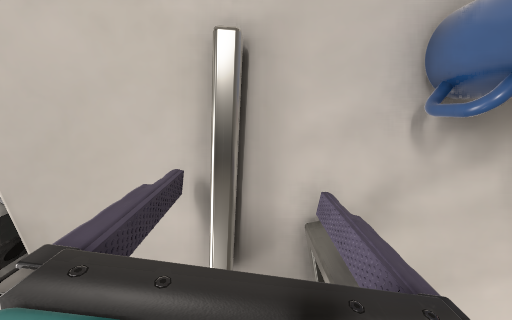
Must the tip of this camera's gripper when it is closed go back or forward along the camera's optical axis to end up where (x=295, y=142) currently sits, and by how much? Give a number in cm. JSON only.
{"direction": "forward", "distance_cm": 2.8}

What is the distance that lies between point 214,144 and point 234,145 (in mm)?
19

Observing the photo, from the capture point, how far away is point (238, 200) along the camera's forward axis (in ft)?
0.813

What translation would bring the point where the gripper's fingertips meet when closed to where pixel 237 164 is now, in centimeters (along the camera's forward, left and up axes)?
(2.5, 1.6, 2.6)

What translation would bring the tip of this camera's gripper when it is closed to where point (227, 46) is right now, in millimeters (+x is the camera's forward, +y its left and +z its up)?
(-17, 21, 129)

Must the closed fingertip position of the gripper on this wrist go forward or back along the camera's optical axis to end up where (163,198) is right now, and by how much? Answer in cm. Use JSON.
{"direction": "back", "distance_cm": 5.0}

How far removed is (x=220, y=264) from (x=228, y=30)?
0.754 feet

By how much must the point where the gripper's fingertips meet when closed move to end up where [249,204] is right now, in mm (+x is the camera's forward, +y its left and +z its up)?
(43, 4, -20)

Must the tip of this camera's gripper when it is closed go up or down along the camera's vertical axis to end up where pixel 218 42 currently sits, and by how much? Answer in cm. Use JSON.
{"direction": "up", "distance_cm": 13.2}

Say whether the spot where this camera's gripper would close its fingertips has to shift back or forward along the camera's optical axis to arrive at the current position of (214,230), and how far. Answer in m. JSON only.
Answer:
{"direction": "forward", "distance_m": 0.021}

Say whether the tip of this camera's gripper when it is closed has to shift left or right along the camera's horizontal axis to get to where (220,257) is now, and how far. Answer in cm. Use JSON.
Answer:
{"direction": "left", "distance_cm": 3.4}

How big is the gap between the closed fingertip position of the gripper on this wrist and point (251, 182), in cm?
3.8

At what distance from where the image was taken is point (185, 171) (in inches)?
9.43

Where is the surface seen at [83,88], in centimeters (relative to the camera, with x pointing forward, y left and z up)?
(21.9, 17.3, 7.2)

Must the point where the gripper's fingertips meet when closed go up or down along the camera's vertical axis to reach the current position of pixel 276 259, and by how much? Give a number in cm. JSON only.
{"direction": "down", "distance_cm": 9.0}

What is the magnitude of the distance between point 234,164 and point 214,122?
0.044m

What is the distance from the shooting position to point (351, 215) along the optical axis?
0.161 meters

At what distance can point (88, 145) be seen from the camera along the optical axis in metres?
0.232

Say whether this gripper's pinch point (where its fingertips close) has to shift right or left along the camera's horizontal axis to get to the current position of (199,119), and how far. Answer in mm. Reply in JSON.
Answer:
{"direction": "left", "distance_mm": 55}

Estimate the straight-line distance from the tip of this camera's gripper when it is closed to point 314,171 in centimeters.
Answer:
8.0
